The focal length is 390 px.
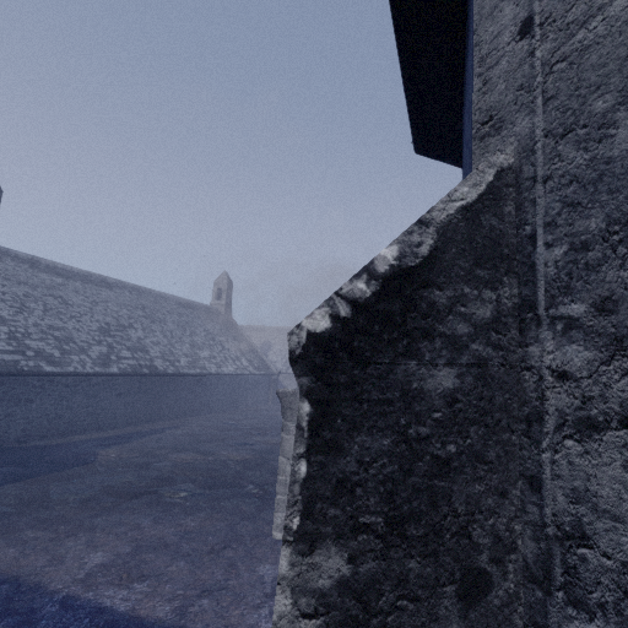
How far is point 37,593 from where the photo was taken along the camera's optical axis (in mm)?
6749

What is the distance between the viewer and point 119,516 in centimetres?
995

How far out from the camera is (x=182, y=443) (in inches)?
734

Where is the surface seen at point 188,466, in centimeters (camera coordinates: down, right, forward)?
(555, -457, 1478)

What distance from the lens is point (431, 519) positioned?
179 centimetres

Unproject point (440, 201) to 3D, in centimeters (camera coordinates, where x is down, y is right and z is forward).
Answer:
(-58, 66, 198)

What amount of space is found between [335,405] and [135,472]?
46.3 ft

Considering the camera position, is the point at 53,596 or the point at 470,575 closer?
the point at 470,575

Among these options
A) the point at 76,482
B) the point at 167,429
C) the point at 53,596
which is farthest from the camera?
the point at 167,429

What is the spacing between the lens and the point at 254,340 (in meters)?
54.9

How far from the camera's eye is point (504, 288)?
1.92 metres

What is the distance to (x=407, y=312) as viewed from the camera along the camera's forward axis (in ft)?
6.25

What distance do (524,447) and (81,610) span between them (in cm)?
754

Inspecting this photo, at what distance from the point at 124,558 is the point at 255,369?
28.0 metres

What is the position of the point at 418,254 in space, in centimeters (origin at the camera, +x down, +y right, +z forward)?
(-30, 53, 194)

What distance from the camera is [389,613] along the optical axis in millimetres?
1747

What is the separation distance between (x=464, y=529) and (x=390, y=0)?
4098 mm

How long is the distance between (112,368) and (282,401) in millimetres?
14718

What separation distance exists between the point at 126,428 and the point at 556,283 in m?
23.3

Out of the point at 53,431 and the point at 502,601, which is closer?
the point at 502,601

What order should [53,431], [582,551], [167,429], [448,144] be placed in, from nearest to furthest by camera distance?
[582,551]
[448,144]
[53,431]
[167,429]

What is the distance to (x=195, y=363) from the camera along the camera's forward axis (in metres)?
28.1

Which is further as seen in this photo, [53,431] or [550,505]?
[53,431]
